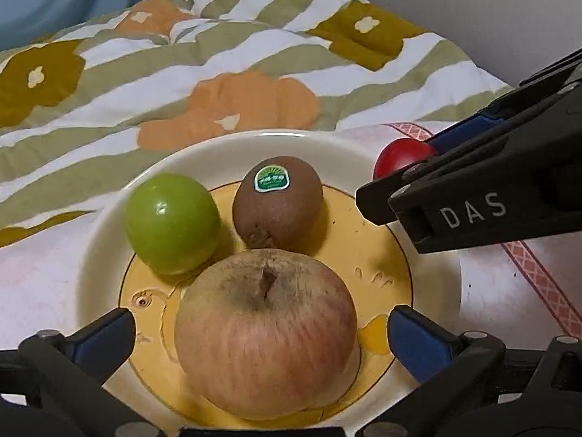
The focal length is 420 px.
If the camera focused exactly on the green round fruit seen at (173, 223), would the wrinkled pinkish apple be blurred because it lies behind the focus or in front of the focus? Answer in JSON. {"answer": "in front of the focus"}
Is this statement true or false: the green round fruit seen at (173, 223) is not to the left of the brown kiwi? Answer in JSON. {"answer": "false"}
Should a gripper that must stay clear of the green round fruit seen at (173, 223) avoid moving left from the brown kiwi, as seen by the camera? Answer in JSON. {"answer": "yes"}
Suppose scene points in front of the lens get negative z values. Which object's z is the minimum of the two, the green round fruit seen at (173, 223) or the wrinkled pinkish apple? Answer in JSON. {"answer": "the green round fruit"}
